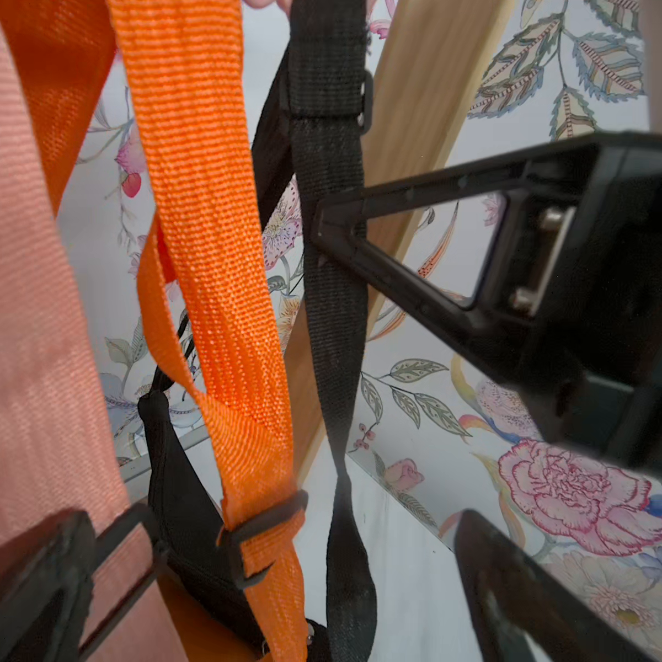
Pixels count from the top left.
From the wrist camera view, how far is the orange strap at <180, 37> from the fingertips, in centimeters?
Distance is 11 cm.
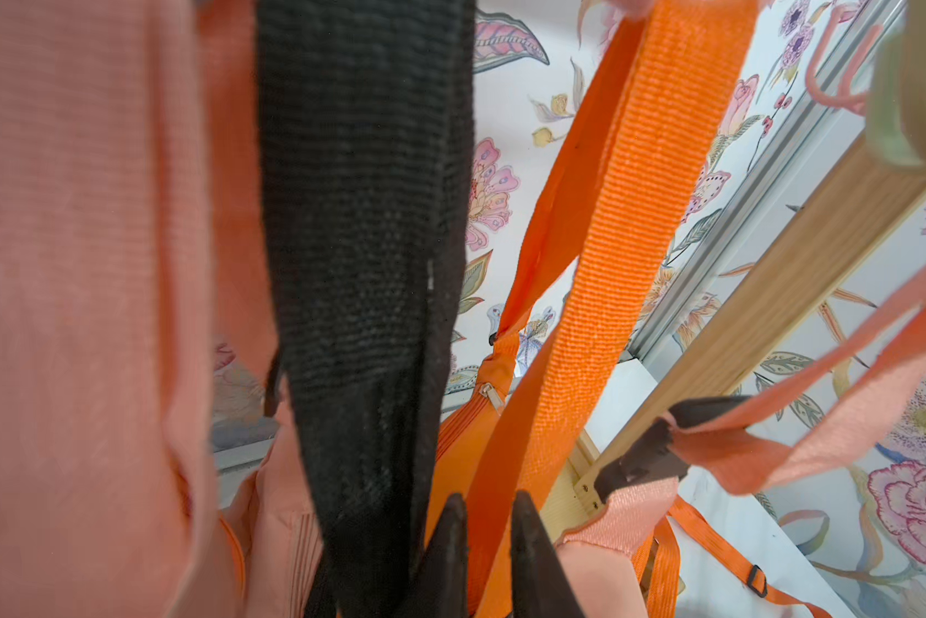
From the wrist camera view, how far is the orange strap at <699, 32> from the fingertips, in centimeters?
Distance is 11 cm.
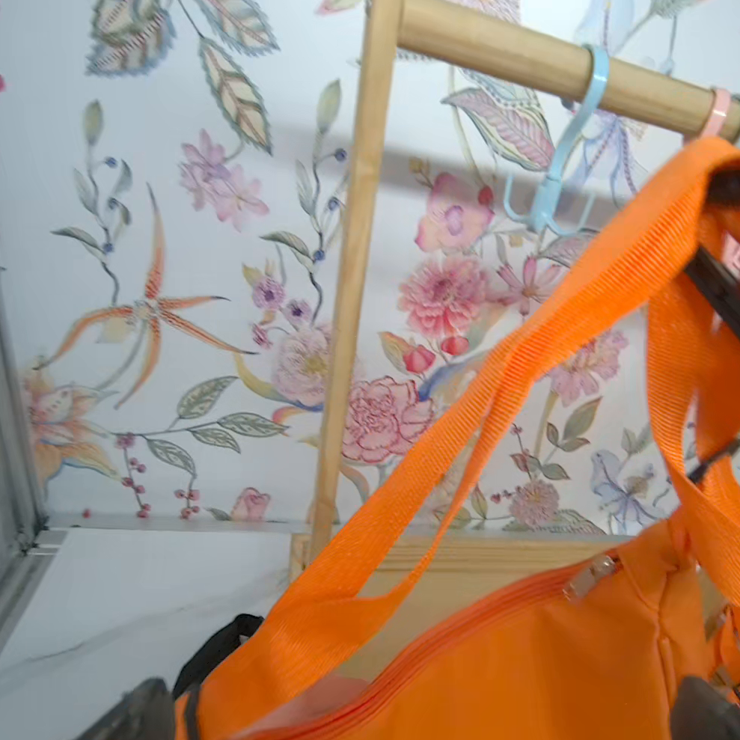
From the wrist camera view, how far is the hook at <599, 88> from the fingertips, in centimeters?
Distance is 35 cm.
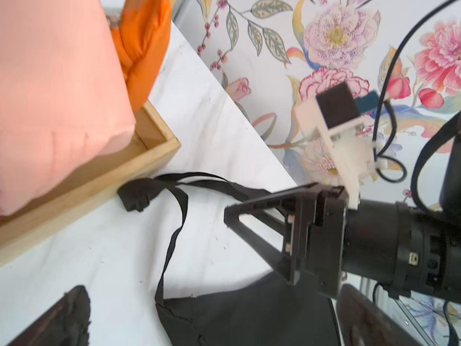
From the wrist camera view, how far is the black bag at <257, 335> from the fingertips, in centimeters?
Distance is 27 cm.
